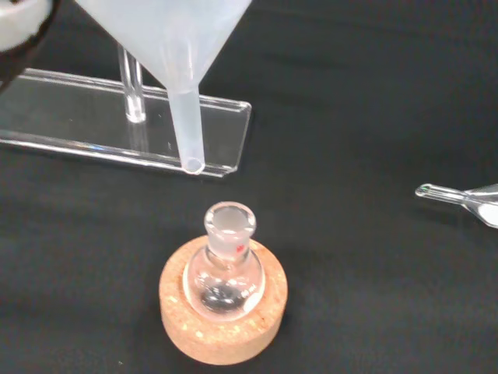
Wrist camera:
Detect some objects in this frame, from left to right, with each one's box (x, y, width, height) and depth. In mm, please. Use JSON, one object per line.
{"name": "clear acrylic stand", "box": [0, 46, 251, 132], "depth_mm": 430}
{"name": "glass round-bottom flask", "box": [183, 202, 82, 120], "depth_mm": 270}
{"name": "clear glass funnel", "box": [416, 184, 82, 44], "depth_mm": 385}

